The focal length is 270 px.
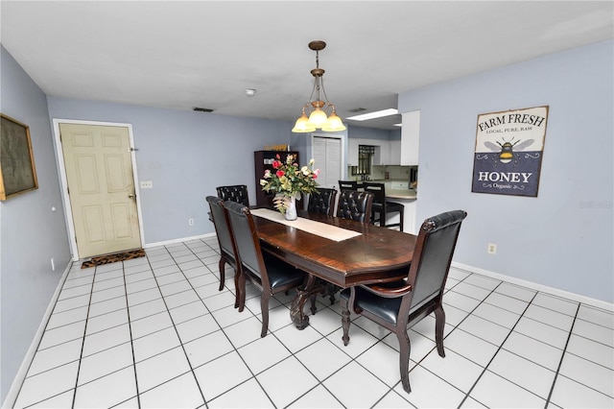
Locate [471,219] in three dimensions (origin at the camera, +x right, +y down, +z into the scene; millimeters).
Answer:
(1873, 169, 3025)

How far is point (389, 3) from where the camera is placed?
1.60 meters

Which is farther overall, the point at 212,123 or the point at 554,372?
the point at 212,123

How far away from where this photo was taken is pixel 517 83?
259 cm

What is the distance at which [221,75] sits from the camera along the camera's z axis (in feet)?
9.08

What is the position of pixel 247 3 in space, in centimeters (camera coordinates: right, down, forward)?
(-36, -119, 158)

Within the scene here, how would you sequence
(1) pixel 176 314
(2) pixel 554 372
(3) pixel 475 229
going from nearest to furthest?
(2) pixel 554 372 < (1) pixel 176 314 < (3) pixel 475 229

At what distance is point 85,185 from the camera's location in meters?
3.73

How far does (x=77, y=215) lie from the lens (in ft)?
12.2

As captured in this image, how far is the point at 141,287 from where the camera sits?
9.55 ft

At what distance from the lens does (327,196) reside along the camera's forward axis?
125 inches

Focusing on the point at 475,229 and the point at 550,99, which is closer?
the point at 550,99

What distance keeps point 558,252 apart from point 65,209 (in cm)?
579

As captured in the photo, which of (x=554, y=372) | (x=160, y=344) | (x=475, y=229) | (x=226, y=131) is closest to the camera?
(x=554, y=372)

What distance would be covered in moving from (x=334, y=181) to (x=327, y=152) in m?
0.69

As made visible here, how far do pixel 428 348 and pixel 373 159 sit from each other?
561 centimetres

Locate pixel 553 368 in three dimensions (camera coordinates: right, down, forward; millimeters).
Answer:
(1567, 1042, 1692)

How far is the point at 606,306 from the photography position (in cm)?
231

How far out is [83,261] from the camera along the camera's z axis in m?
3.73

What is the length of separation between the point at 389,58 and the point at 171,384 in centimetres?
299

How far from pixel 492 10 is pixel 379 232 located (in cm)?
168

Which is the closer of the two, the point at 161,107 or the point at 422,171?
the point at 422,171

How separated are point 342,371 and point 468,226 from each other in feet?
7.48
